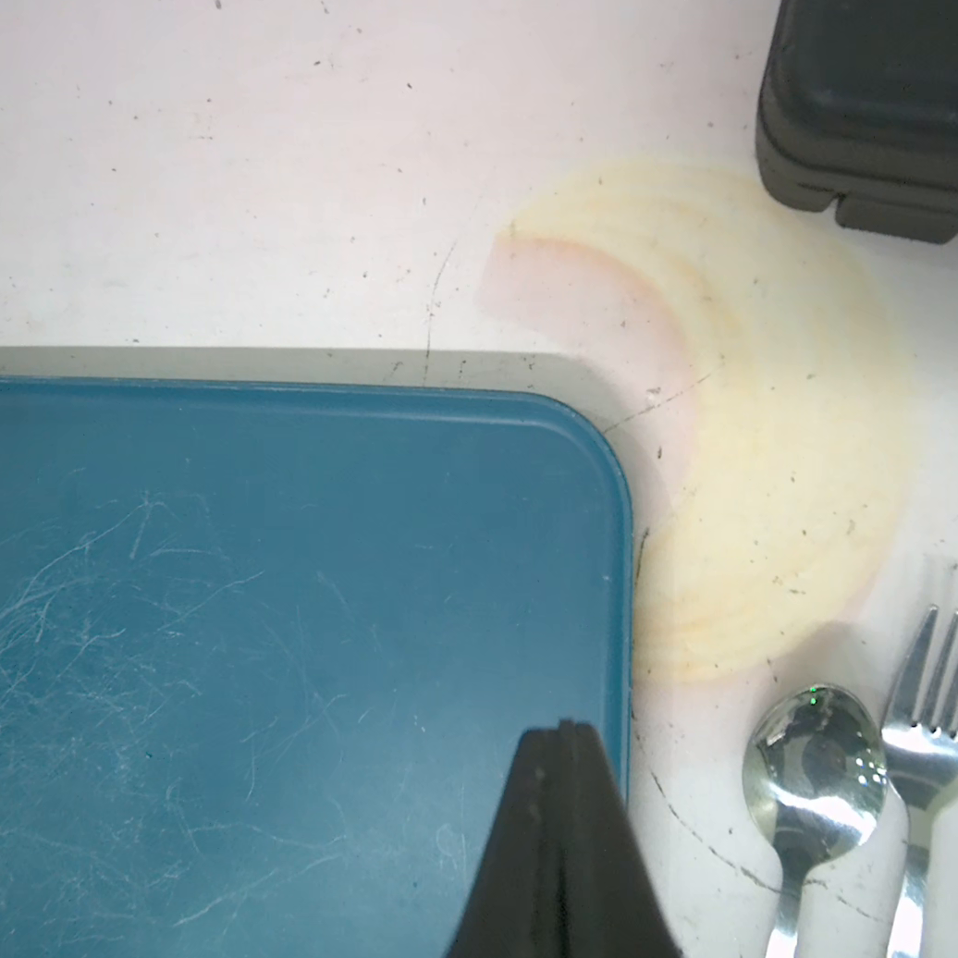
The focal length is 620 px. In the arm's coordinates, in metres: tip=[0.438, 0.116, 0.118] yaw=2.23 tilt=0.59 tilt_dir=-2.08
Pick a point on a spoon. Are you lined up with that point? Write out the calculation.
Spoon: pixel (816, 761)
Where the gripper would land: (631, 616)
Error right in the picture: about 0.049 m
Error up in the picture: about -0.029 m
Picture right, in the arm's axes = (cos(yaw), sin(yaw)) = (cos(2.23), sin(2.23)) = (-0.612, 0.790)
Picture up, in the arm's axes = (-sin(yaw), cos(yaw)) = (-0.790, -0.612)
Move = error right * picture right + error up * picture up = 0.049 * (-0.612, 0.790) + (-0.029) * (-0.790, -0.612) = (-0.007, 0.056) m
Goal = tip + move = (0.438, 0.116) + (-0.007, 0.056) = (0.431, 0.172) m
Distance to move = sqrt((-0.007)^2 + 0.056^2) = 0.056 m
Lined up (within 0.02 m)? 0.056 >= 0.02, so no
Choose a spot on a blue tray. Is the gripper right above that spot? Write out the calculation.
Blue tray: pixel (181, 634)
Where the gripper would land: (631, 616)
Error right in the picture: about -0.169 m
Error up in the picture: about -0.019 m
Picture right, in the arm's axes = (cos(yaw), sin(yaw)) = (cos(2.23), sin(2.23)) = (-0.612, 0.790)
Picture up, in the arm's axes = (-sin(yaw), cos(yaw)) = (-0.790, -0.612)
Move = error right * picture right + error up * picture up = -0.169 * (-0.612, 0.790) + (-0.019) * (-0.790, -0.612) = (0.118, -0.122) m
Goal = tip + move = (0.438, 0.116) + (0.118, -0.122) = (0.556, -0.006) m
Distance to move = sqrt(0.118^2 + (-0.122)^2) = 0.170 m
Lined up (within 0.02 m)? 0.170 >= 0.02, so no
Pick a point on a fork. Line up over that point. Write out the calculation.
Fork: pixel (933, 727)
Where the gripper would land: (631, 616)
Error right in the picture: about 0.081 m
Error up in the picture: about -0.023 m
Picture right, in the arm's axes = (cos(yaw), sin(yaw)) = (cos(2.23), sin(2.23)) = (-0.612, 0.790)
Picture up, in the arm's axes = (-sin(yaw), cos(yaw)) = (-0.790, -0.612)
Move = error right * picture right + error up * picture up = 0.081 * (-0.612, 0.790) + (-0.023) * (-0.790, -0.612) = (-0.031, 0.078) m
Goal = tip + move = (0.438, 0.116) + (-0.031, 0.078) = (0.407, 0.194) m
Distance to move = sqrt((-0.031)^2 + 0.078^2) = 0.084 m
Lined up already (within 0.02 m)? 0.084 >= 0.02, so no
